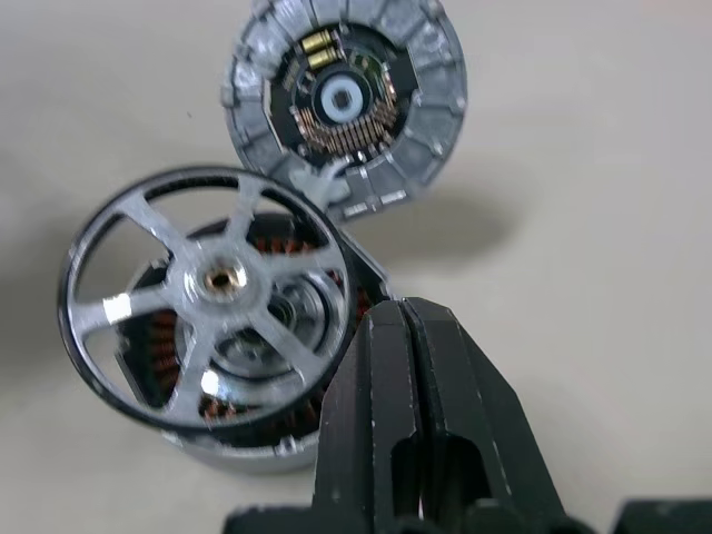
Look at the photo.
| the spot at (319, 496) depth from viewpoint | 56 mm |
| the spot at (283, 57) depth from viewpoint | 166 mm |
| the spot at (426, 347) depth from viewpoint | 74 mm |
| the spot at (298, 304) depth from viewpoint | 140 mm |
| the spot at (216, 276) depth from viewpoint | 114 mm |
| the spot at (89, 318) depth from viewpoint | 104 mm |
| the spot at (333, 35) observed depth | 163 mm |
